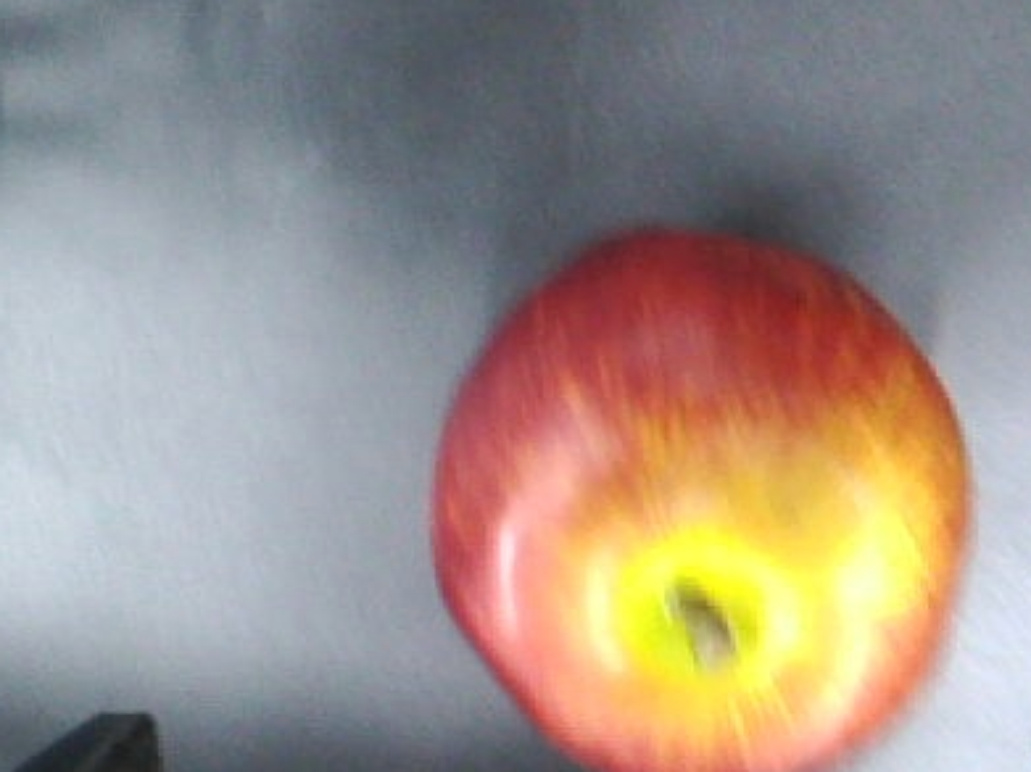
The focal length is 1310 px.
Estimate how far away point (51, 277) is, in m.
0.243
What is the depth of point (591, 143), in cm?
21.6
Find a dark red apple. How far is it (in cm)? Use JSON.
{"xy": [705, 512], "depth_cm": 14.6}
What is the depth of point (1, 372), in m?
0.251
